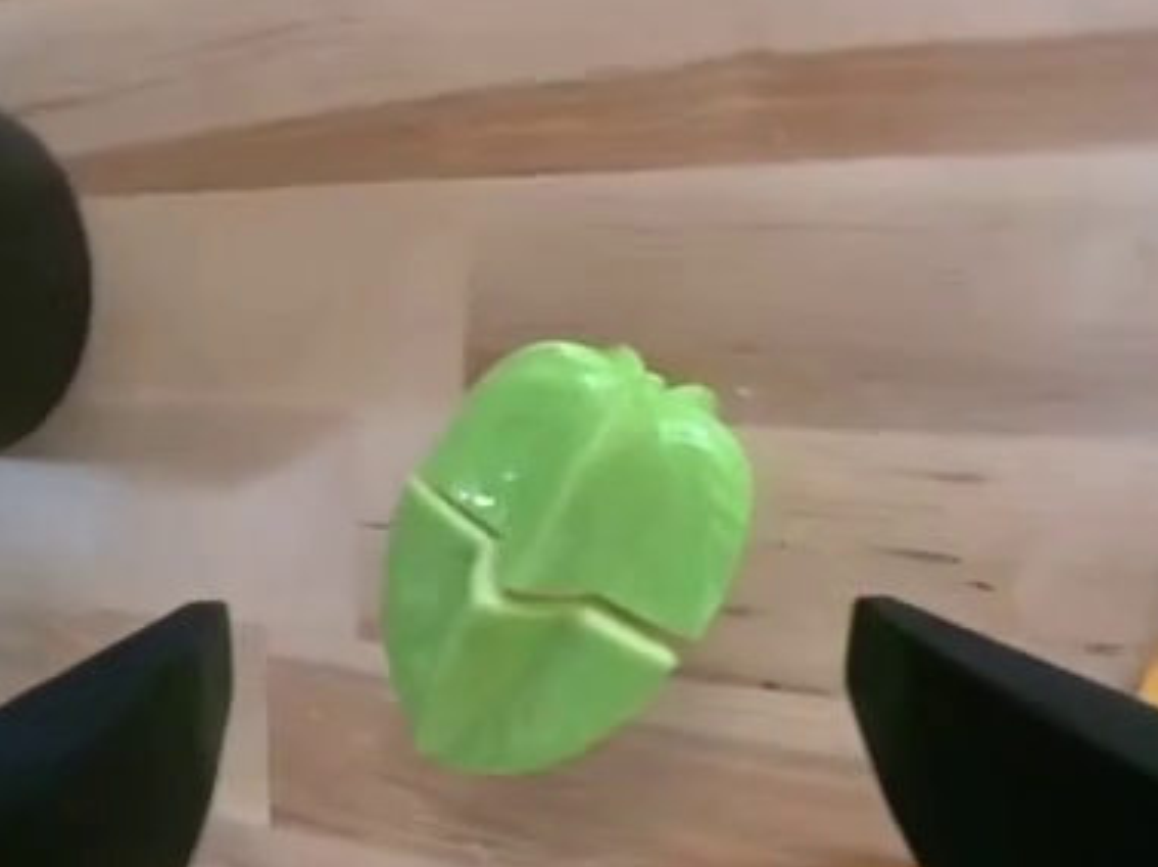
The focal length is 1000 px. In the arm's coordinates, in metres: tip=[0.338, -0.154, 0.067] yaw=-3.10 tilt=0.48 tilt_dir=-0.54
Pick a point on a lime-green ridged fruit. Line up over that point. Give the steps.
Lime-green ridged fruit: at (571, 525)
Where the gripper would land: (638, 571)
Offset right in the image: about -0.009 m
Offset up in the image: about 0.006 m
Image right, in the arm's axes = (cos(yaw), sin(yaw)) = (cos(-3.10), sin(-3.10)) = (-0.999, -0.042)
Image up, in the arm's axes = (-sin(yaw), cos(yaw)) = (0.042, -0.999)
Move = offset right * image right + offset up * image up = -0.009 * (-0.999, -0.042) + 0.006 * (0.042, -0.999) = (0.009, -0.006) m
Target = tip + move = (0.338, -0.154) + (0.009, -0.006) = (0.347, -0.160) m
Length of the move = sqrt(0.009^2 + (-0.006)^2) = 0.011 m
Already lined up (within 0.02 m)? 0.011 < 0.02, so yes
